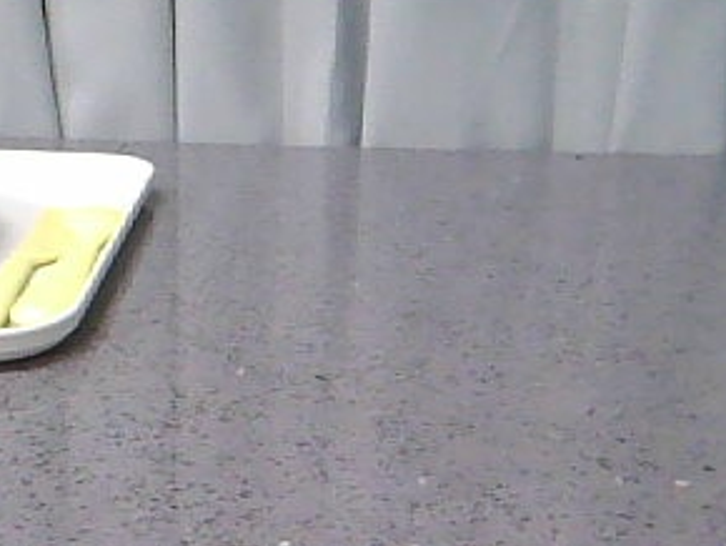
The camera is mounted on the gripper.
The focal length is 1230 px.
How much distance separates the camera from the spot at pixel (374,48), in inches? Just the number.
29.2
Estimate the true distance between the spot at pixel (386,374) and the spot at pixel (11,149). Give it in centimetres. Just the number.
38.7
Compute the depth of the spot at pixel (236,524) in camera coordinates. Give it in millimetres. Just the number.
322
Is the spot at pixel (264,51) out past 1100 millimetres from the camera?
nope
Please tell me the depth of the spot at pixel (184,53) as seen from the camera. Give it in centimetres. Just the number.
74.0
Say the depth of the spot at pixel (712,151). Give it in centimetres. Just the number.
75.1
